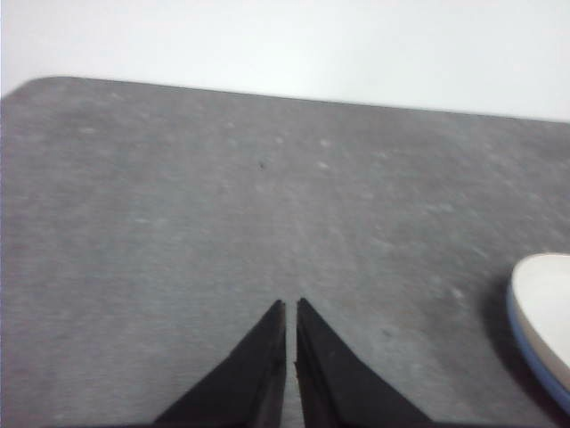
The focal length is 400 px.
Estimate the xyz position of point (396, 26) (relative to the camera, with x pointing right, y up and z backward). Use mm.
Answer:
(174, 312, -675)

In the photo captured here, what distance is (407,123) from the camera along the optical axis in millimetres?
677

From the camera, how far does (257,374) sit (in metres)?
0.082

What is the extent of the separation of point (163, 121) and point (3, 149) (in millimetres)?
188

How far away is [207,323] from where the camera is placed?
10.65 inches

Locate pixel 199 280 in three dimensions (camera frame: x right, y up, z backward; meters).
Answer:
(-0.070, -0.050, -0.303)

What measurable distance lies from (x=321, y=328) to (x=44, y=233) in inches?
11.98

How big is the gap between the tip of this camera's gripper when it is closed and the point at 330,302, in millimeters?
183

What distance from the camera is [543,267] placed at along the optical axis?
1.060ft

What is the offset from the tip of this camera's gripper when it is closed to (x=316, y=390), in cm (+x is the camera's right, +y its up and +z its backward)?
(0.4, -0.8, 3.7)

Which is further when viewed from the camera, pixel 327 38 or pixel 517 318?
pixel 327 38

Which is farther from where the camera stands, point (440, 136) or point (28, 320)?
point (440, 136)

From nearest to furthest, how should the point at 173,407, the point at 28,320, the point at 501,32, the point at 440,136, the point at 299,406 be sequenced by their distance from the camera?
the point at 173,407
the point at 299,406
the point at 28,320
the point at 440,136
the point at 501,32

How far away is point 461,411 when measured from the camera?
0.784ft

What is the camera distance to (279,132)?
57.5cm

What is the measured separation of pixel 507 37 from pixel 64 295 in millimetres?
772

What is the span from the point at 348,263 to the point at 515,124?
58.5 centimetres

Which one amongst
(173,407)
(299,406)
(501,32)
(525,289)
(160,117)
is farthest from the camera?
(501,32)

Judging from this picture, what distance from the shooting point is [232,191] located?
420mm

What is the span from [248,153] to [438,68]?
1.408 ft

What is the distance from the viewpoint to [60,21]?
614mm

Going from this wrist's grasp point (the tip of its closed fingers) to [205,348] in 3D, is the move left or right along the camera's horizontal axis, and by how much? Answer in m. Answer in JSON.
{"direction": "left", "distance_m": 0.055}

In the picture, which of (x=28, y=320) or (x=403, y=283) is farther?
(x=403, y=283)

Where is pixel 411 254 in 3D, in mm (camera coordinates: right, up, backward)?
(108, -36, -365)

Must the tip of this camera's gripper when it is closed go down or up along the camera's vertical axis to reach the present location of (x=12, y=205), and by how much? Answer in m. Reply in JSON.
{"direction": "up", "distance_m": 0.037}

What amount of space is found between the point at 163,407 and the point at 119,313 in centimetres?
7.7

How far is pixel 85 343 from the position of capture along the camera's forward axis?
24.6 centimetres
